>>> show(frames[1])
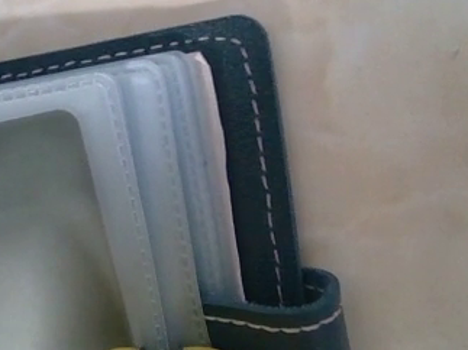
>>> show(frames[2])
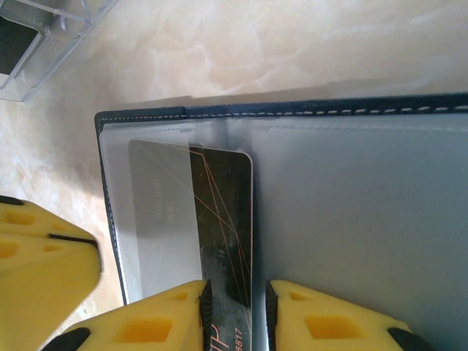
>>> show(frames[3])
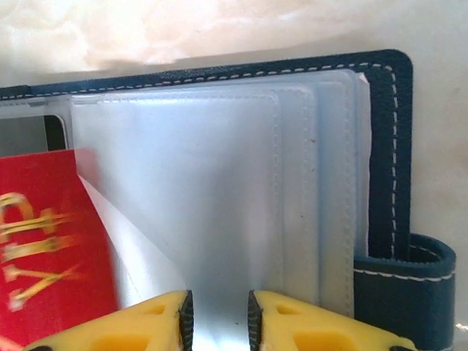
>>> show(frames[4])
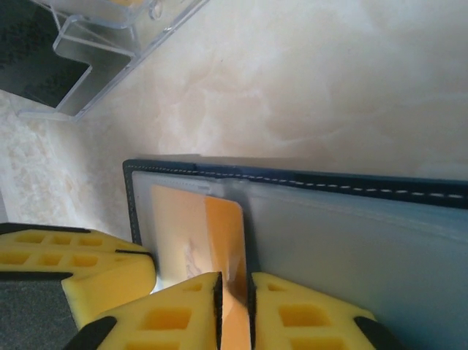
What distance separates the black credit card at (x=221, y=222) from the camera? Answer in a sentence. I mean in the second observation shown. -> That's 100 mm.
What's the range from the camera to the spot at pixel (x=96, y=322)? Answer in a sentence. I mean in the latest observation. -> I'd say 62 mm.
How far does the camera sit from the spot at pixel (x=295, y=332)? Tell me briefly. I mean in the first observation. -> Estimated at 81 mm.
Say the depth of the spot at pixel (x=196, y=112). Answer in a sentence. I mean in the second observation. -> The camera is 101 mm from the spot at pixel (x=196, y=112).
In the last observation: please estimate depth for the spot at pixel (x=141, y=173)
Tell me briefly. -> Roughly 133 mm from the viewpoint.
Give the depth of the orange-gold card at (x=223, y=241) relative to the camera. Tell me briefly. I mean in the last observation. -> Roughly 97 mm from the viewpoint.
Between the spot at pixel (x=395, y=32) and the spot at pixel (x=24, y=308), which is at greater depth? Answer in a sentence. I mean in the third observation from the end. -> It would be the spot at pixel (x=24, y=308).
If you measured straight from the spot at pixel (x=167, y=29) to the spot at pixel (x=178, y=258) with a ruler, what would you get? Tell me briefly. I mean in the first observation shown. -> Somewhere around 36 mm.
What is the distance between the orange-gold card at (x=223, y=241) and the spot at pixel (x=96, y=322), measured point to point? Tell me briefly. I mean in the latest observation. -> Approximately 45 mm.
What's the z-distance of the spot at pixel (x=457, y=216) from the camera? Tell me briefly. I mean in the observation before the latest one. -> 83 mm or so.
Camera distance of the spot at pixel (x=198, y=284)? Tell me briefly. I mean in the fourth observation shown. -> 81 mm, roughly.
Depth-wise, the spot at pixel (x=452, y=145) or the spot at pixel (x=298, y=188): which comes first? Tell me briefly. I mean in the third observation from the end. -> Should be the spot at pixel (x=452, y=145).
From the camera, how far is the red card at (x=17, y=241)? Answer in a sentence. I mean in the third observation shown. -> I'd say 86 mm.
